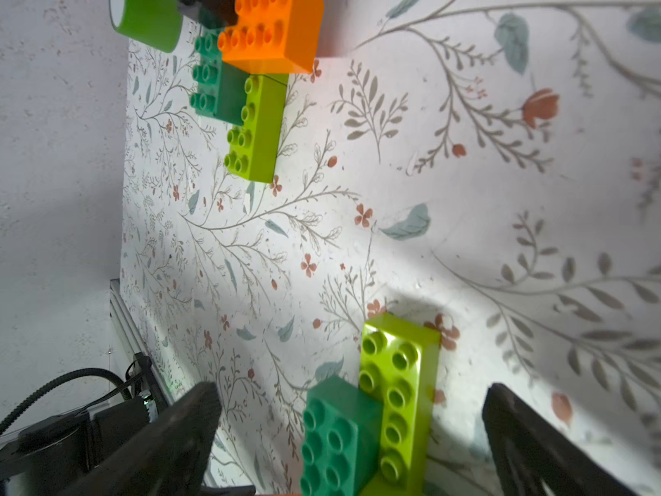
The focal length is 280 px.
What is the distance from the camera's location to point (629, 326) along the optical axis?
8.3cm

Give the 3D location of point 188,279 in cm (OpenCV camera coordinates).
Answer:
(-16.1, 3.3, 33.2)

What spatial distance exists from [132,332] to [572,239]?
0.629m

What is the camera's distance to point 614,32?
8.1 centimetres

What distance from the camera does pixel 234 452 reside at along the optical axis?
0.278 metres

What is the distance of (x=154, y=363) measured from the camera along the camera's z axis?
0.440 metres

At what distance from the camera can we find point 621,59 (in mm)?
80

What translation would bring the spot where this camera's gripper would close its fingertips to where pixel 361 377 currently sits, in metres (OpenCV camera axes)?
(0.007, 0.008, 0.036)

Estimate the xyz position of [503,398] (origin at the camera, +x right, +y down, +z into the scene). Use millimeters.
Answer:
(54, 44, 83)

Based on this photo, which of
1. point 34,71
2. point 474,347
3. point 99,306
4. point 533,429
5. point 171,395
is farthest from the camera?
point 99,306

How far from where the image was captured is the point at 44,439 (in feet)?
1.040

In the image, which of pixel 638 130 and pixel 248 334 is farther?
pixel 248 334

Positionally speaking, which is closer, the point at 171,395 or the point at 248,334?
the point at 248,334

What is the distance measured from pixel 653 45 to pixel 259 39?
0.157 meters

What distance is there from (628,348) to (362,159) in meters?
0.131

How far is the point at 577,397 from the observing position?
9.3 cm

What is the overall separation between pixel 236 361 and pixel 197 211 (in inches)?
5.85

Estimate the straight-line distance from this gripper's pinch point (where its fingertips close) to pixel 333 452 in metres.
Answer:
0.042

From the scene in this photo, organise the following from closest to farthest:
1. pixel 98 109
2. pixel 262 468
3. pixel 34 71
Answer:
pixel 262 468 → pixel 34 71 → pixel 98 109

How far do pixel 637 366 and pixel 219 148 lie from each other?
0.297m

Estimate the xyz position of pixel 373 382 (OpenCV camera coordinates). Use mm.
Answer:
(20, 57, 126)

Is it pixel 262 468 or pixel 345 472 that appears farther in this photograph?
pixel 262 468

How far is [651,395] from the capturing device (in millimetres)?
80

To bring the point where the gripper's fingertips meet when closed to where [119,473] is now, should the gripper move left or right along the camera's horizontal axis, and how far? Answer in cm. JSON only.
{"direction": "left", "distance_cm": 5.3}

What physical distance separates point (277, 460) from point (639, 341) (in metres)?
0.241

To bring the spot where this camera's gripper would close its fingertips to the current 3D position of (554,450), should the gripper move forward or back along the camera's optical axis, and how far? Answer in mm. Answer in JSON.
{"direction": "back", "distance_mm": 33}

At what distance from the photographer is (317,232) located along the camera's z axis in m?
0.181
